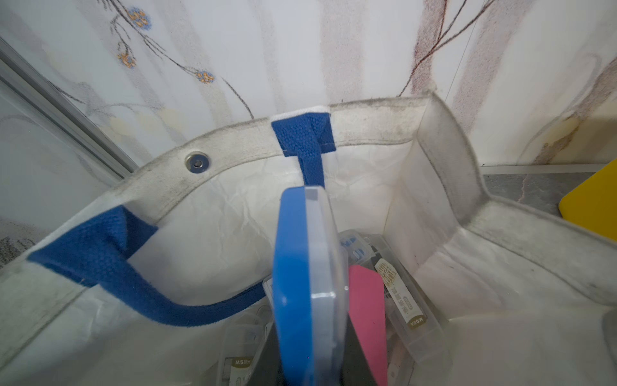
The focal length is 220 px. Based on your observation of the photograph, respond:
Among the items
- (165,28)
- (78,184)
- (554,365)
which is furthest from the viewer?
(78,184)

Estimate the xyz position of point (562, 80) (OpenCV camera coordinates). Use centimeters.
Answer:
(33.1, -13.8, 28.6)

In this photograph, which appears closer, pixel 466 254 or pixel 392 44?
pixel 466 254

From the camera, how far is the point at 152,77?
309 millimetres

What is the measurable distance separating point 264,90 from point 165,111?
0.174 metres

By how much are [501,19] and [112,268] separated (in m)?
0.399

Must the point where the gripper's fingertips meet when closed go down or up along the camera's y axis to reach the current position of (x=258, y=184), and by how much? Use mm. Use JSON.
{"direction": "up", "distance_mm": 55}

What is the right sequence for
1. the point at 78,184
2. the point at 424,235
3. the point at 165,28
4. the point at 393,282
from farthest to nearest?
the point at 78,184 → the point at 165,28 → the point at 393,282 → the point at 424,235

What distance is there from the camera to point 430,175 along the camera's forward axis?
137mm

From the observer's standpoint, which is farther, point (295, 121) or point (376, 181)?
point (376, 181)

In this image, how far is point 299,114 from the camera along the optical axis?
133 millimetres

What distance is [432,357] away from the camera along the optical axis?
0.671 feet

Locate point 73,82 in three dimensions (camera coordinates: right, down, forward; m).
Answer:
(-0.355, -0.150, 0.317)

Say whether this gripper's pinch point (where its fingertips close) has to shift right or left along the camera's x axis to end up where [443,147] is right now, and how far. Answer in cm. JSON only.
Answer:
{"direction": "right", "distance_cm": 7.3}

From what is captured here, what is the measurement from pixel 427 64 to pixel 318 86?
14.3 cm

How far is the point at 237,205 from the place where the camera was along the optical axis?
180 mm

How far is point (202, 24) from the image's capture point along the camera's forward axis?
25.7 centimetres

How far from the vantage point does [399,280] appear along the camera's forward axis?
24.0 centimetres

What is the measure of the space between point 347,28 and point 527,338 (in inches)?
11.79

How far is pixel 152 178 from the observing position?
0.127 m

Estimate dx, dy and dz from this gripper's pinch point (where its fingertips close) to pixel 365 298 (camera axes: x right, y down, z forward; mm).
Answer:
(51, 48, 116)

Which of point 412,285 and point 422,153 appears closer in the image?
point 422,153

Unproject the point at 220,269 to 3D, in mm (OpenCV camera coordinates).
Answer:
(-78, 62, 182)

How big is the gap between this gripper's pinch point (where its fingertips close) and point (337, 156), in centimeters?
9.7

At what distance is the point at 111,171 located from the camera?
41.8 centimetres

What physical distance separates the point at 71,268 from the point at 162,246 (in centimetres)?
4.0

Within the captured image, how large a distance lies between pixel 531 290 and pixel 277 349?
0.132 m
